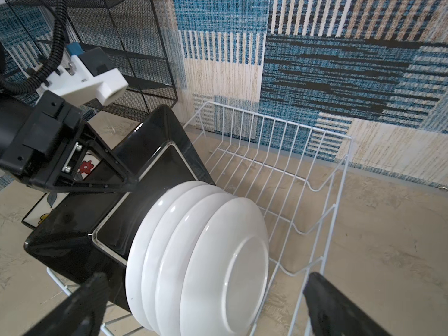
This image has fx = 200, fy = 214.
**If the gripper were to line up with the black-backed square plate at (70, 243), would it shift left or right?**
left

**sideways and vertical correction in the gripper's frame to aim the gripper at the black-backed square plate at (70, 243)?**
left 13.5 centimetres and down 6.6 centimetres

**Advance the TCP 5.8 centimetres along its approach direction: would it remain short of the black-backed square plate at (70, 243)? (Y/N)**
Y

